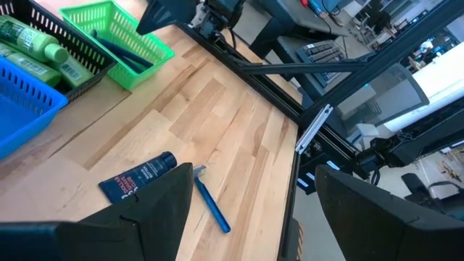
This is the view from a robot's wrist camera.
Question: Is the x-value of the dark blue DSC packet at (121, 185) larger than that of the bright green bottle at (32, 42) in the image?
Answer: Yes.

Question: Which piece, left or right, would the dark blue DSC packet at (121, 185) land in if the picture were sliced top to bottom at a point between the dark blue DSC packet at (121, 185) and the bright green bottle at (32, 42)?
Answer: Right.

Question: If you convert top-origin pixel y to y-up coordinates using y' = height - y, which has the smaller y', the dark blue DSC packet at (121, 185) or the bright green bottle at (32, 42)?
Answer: The dark blue DSC packet.

